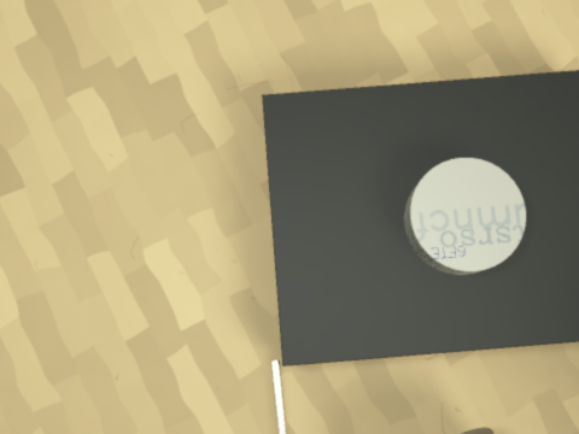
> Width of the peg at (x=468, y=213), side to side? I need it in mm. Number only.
46
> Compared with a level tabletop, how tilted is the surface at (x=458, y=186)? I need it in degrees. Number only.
0
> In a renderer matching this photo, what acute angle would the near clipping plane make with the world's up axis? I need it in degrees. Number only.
81
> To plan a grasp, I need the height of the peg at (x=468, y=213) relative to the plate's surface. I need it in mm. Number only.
17
